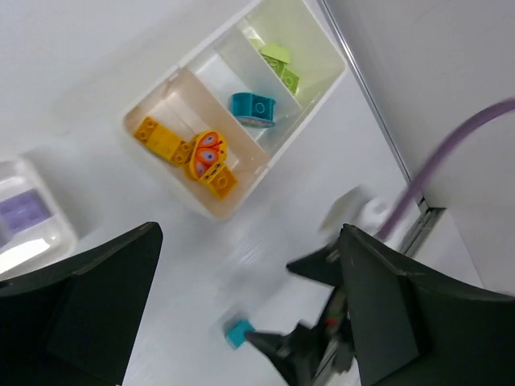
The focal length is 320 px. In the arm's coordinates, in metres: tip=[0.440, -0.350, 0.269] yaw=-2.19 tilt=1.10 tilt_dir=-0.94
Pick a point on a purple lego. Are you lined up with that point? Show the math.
Purple lego: pixel (24, 211)
Spot straight below the gripper: (139, 232)
Offset right in the image ≈ -0.109 m
Offset up in the image ≈ 0.020 m
Image right, in the arm's axes = (cos(yaw), sin(yaw)) = (cos(-2.19), sin(-2.19)) = (-0.580, -0.814)
Image up, in the arm's axes = (-sin(yaw), cos(yaw)) = (0.814, -0.580)
Move = offset right · image right + offset up · image up = -0.109 · (-0.580, -0.814) + 0.020 · (0.814, -0.580) = (0.080, 0.077) m
Target = tip + move = (0.440, -0.350) + (0.080, 0.077) = (0.520, -0.273) m
Length of the move = √(0.080² + 0.077²) = 0.111 m
Lined up (within 0.02 m)? 0.111 ≥ 0.02, so no
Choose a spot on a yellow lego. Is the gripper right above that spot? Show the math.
Yellow lego: pixel (219, 178)
Spot straight below the gripper: (139, 232)
Offset right in the image ≈ 0.074 m
Offset up in the image ≈ 0.061 m
Image right, in the arm's axes = (cos(yaw), sin(yaw)) = (cos(-2.19), sin(-2.19)) = (-0.580, -0.814)
Image up, in the arm's axes = (-sin(yaw), cos(yaw)) = (0.814, -0.580)
Move = offset right · image right + offset up · image up = 0.074 · (-0.580, -0.814) + 0.061 · (0.814, -0.580) = (0.007, -0.096) m
Target = tip + move = (0.440, -0.350) + (0.007, -0.096) = (0.447, -0.446) m
Length of the move = √(0.007² + (-0.096)²) = 0.096 m
Lined up (within 0.02 m)? 0.096 ≥ 0.02, so no
